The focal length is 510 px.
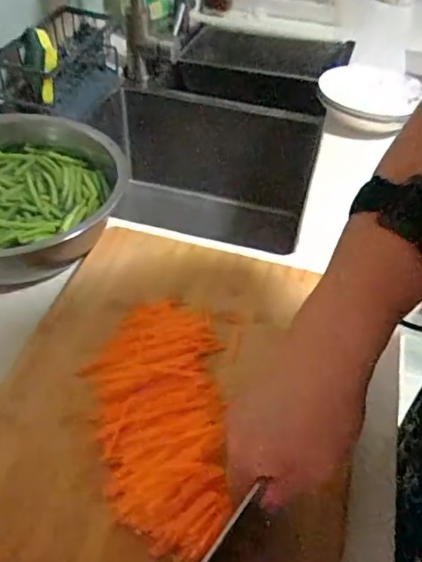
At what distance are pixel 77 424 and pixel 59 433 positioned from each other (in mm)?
15

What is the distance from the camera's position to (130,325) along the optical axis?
47.6 cm

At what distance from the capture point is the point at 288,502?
35.9 centimetres

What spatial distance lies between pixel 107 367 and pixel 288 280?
219 millimetres

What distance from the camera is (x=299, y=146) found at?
902 millimetres

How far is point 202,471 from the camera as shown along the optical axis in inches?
14.48

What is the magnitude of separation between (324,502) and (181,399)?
0.437 feet

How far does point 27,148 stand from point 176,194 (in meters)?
0.41

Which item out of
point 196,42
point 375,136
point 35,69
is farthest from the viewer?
point 196,42

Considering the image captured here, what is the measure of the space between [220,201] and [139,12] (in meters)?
0.37

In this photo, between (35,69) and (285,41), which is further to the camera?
(285,41)

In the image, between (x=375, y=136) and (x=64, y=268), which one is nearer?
(x=64, y=268)

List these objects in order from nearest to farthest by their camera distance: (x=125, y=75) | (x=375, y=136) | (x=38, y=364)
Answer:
1. (x=38, y=364)
2. (x=375, y=136)
3. (x=125, y=75)

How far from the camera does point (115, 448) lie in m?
0.39

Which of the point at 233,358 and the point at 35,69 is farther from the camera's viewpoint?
the point at 35,69

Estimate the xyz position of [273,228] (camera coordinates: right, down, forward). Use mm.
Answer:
(123, -104, 1010)

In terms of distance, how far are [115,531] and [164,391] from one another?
0.365 feet

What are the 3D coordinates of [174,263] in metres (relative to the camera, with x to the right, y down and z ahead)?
(-0.040, -0.019, 0.558)

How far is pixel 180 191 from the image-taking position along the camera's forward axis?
101.4 cm

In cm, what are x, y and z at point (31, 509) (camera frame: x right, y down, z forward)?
(-13.0, 16.6, 36.3)

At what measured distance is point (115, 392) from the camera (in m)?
0.42

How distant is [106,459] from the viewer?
1.259 ft

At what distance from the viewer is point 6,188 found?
1.902 ft
